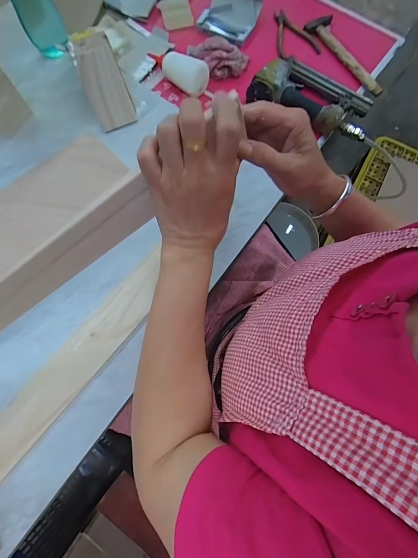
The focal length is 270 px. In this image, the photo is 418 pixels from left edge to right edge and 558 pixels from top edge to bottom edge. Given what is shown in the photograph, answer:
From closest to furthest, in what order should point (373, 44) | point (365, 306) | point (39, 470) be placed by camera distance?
point (365, 306), point (39, 470), point (373, 44)

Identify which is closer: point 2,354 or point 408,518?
point 408,518

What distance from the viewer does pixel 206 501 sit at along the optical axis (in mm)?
174

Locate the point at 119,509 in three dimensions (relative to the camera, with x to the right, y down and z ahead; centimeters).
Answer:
(-20.1, 51.7, 61.3)

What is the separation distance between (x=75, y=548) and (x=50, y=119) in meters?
0.841

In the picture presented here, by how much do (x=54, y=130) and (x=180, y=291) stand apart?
1.771 ft

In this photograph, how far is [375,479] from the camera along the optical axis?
0.402ft

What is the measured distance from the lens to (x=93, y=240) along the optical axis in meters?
0.300

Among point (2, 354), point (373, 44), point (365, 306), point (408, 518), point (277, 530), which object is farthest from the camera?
point (373, 44)

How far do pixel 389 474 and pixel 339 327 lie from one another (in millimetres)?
104

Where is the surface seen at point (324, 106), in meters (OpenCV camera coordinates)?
(0.234, -0.350, 0.554)

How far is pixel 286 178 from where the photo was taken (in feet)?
0.955

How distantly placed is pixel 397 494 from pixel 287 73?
701mm

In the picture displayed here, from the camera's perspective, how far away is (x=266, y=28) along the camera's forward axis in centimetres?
68.2

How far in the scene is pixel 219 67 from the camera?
613mm

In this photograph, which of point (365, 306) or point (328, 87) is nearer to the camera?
point (365, 306)

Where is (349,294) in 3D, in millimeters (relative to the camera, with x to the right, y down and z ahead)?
(120, 13, 233)

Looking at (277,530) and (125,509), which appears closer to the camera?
(277,530)

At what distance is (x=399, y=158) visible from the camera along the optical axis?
1027 millimetres

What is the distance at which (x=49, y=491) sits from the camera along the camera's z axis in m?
0.409

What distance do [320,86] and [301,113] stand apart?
0.435m

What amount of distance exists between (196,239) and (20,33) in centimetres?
71.9

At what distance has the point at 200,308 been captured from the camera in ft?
0.932
